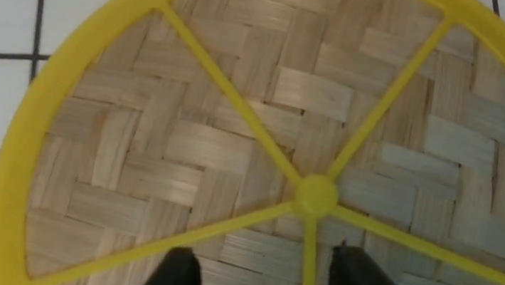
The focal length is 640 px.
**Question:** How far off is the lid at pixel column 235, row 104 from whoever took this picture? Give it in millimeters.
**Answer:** about 222 mm

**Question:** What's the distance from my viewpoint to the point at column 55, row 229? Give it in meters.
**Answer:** about 0.218 m

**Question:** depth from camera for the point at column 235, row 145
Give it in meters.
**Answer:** about 0.218 m

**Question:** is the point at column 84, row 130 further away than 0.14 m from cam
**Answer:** yes

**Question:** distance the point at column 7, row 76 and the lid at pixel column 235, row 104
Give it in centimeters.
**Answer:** about 9.6 cm

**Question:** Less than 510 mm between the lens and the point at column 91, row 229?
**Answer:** yes

